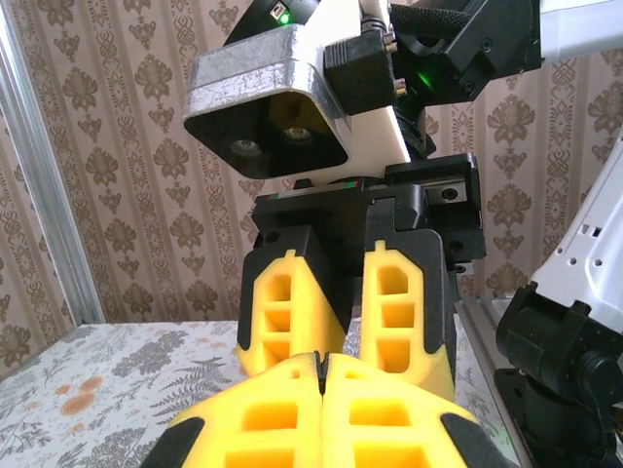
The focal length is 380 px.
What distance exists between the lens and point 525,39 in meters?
0.209

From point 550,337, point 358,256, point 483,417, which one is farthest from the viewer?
point 483,417

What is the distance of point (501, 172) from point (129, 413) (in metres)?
0.633

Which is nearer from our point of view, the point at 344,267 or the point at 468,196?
the point at 468,196

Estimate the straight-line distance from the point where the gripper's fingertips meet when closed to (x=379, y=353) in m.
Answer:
0.029

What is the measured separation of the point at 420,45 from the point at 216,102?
150 millimetres

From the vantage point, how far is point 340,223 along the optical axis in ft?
0.501

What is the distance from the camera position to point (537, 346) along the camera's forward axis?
12.30 inches

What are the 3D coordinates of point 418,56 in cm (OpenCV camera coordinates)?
(5.5, -9.5, 20.0)

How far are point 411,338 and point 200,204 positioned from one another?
0.627 m

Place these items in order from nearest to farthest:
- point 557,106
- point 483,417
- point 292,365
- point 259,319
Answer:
point 292,365
point 259,319
point 483,417
point 557,106

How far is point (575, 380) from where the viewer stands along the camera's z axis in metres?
0.294

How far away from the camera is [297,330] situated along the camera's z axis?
0.129m

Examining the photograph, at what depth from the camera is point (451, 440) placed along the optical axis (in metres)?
0.057

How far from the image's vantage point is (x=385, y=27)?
113 mm

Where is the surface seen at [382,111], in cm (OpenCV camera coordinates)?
(2.3, -4.2, 13.1)

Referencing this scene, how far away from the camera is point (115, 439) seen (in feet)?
1.437

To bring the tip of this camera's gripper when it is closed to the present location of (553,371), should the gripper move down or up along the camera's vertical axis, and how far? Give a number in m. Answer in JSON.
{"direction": "down", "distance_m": 0.075}

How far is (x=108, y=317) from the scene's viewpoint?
2.632ft

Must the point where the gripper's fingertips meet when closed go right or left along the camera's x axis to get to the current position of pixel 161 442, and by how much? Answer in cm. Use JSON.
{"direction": "left", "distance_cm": 2.6}

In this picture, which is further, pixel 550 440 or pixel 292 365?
pixel 550 440

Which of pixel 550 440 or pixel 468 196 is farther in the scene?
pixel 550 440

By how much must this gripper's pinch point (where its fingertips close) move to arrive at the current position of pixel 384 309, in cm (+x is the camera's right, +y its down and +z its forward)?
(2.0, -1.1, 2.7)

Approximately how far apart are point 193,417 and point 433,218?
0.119 metres

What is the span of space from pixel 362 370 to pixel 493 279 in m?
0.644

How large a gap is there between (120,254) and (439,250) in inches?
29.84

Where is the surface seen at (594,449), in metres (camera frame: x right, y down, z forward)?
(0.243, 0.187, 0.327)
